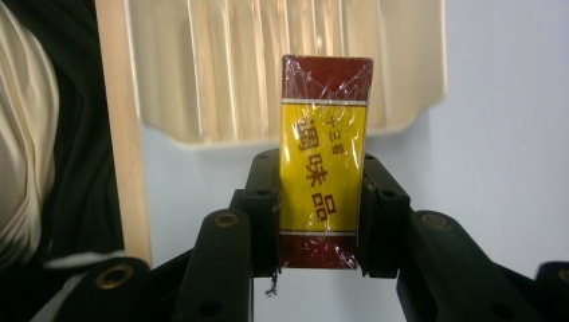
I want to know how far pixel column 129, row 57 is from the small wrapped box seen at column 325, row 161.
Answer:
approximately 296 millimetres
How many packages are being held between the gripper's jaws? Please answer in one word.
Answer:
One
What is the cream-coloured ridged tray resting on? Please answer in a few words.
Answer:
A pale, flat surface
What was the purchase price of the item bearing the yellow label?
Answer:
The price of the item cannot be determined from the photo.
